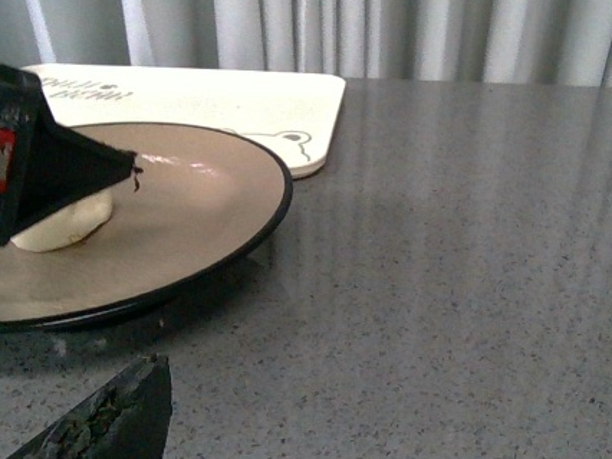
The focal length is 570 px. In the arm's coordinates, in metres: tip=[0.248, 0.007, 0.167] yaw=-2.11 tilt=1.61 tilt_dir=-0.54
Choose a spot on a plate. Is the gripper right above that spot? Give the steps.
Plate: at (194, 202)
Going straight down, the gripper lands: below the picture
Gap right in the picture ≈ -0.101 m
Gap up in the picture ≈ 0.244 m
Picture right, in the arm's axes = (cos(yaw), sin(yaw)) = (cos(-2.11), sin(-2.11)) = (-0.513, -0.858)
Picture up, in the arm's axes = (-sin(yaw), cos(yaw)) = (0.858, -0.513)
Move = gap right * picture right + gap up * picture up = -0.101 * (-0.513, -0.858) + 0.244 * (0.858, -0.513) = (0.261, -0.039) m
Target = tip + move = (0.248, 0.007) + (0.261, -0.039) = (0.509, -0.032) m
Length of the move = sqrt(0.261^2 + (-0.039)^2) = 0.264 m
Lined up (within 0.02 m)? 0.264 >= 0.02, so no
